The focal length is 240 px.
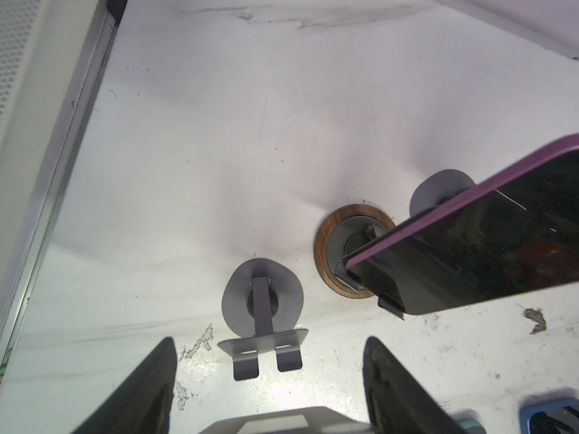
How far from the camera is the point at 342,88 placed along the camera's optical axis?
0.266 metres

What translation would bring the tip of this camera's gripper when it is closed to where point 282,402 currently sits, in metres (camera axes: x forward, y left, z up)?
(0.171, 0.000, -0.136)

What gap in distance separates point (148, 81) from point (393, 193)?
0.926 ft

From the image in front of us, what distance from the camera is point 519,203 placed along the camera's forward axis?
11.4 centimetres

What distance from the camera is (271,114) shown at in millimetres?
258

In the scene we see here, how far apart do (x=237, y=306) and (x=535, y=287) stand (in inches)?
8.90

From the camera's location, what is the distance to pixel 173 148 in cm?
24.6

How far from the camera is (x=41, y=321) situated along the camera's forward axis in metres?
0.234

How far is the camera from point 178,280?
24.9 cm

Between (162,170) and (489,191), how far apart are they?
10.19 inches

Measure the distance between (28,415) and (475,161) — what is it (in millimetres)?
537

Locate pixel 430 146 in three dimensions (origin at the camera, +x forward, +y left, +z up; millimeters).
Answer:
(279, -152, 72)

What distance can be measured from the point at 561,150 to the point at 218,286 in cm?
25.2

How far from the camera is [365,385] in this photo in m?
0.098

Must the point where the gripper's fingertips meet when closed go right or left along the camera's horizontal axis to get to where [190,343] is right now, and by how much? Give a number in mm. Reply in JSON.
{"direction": "left", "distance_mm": 97}

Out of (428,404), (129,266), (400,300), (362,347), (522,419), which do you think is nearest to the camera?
(428,404)

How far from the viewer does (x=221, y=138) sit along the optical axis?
0.827 ft

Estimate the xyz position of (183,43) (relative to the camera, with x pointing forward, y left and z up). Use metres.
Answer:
(0.246, 0.111, 0.170)

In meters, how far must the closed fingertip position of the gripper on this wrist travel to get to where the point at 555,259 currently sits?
0.141

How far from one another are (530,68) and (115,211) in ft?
1.555

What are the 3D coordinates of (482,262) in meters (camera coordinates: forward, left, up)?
(0.144, -0.106, -0.023)

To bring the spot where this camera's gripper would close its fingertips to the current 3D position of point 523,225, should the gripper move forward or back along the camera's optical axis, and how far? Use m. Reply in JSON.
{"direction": "forward", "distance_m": 0.026}

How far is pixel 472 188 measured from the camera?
12.2 centimetres

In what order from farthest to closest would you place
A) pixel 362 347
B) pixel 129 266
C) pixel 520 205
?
1. pixel 362 347
2. pixel 129 266
3. pixel 520 205

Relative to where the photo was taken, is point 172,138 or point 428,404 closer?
point 428,404

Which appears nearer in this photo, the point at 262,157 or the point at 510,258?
the point at 510,258

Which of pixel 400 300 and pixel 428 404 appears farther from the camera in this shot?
pixel 400 300
